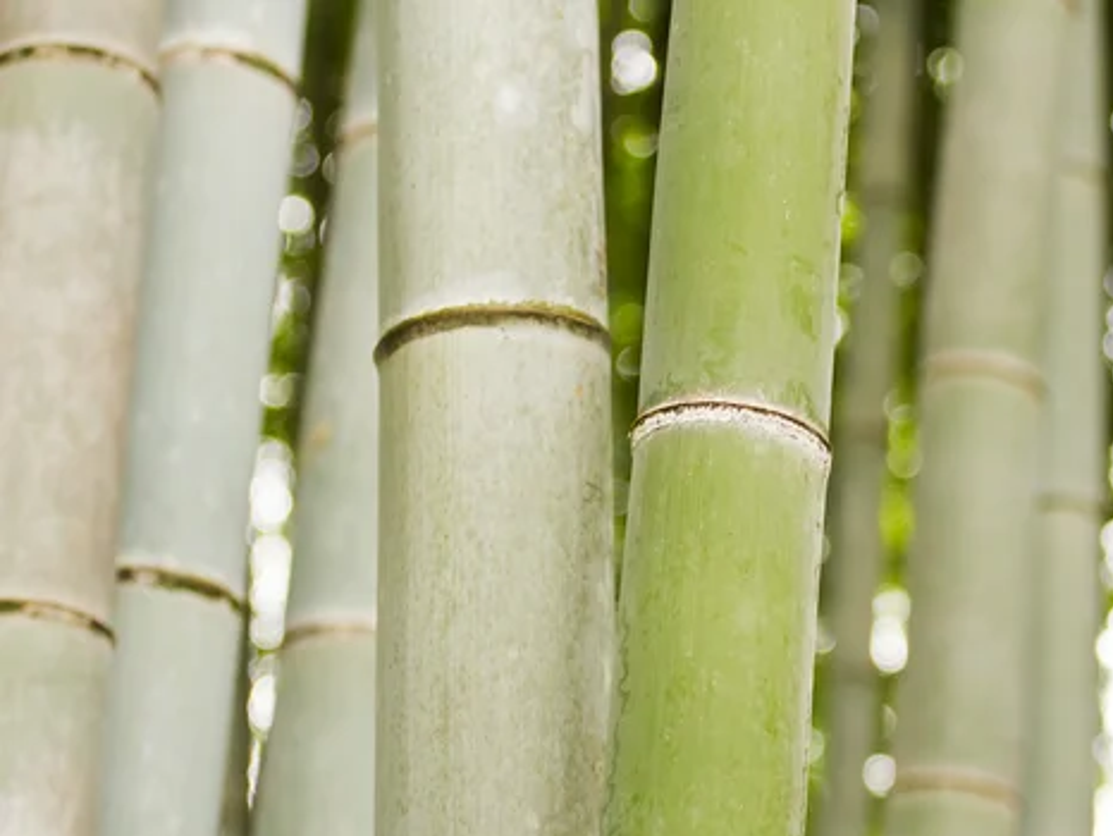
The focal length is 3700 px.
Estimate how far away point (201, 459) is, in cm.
228.4
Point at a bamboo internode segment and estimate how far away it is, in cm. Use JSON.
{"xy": [490, 321], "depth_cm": 188.3}
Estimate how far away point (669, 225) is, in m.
1.889
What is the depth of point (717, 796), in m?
1.764
